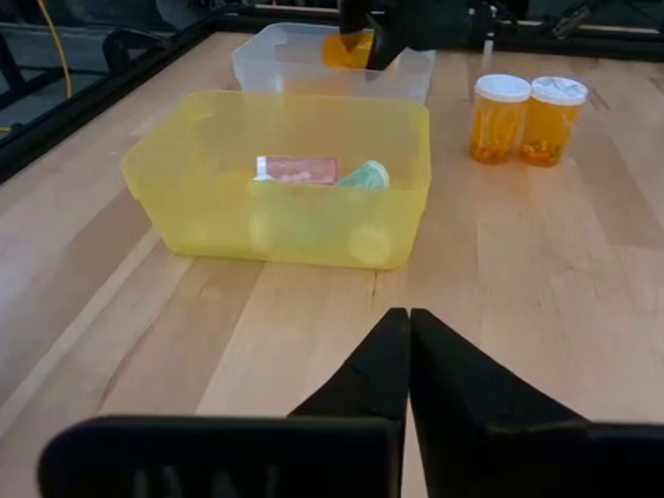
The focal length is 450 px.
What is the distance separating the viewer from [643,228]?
1.082ft

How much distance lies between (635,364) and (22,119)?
9.013 feet

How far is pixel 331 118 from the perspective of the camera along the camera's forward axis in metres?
0.358

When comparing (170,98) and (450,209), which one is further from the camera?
(170,98)

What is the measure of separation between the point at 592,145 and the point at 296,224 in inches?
13.21

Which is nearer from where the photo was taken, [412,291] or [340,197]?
[340,197]

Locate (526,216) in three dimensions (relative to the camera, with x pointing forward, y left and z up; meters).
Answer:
(0.344, -0.154, 0.026)

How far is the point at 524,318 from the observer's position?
0.874 feet

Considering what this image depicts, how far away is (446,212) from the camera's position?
13.85 inches

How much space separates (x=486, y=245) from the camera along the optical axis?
1.047 ft

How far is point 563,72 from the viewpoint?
0.593 metres

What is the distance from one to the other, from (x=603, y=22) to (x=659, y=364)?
2.209 feet

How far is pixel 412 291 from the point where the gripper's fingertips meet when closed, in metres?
0.182

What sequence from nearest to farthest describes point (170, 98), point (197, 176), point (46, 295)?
1. point (46, 295)
2. point (197, 176)
3. point (170, 98)

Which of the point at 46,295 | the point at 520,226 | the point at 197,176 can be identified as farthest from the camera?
the point at 197,176

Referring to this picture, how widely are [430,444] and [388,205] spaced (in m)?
0.191

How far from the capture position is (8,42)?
9.915 ft

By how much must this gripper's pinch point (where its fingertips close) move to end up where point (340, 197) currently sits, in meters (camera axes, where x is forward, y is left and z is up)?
(0.151, 0.013, 0.050)

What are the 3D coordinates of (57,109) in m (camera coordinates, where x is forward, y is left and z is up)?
(0.471, 0.276, 0.140)

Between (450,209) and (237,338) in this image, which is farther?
(450,209)

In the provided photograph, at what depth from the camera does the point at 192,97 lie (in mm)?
353

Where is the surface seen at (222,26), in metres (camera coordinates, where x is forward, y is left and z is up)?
(0.720, 0.172, 0.350)

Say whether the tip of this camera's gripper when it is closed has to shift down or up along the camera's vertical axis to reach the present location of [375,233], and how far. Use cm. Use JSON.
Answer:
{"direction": "up", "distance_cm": 3.0}

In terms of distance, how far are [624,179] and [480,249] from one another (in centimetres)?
18.2

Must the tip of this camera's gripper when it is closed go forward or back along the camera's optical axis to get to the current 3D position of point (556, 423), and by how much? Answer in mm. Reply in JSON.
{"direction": "back", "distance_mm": 56}

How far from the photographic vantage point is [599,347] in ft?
0.811

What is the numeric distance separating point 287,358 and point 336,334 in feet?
0.105
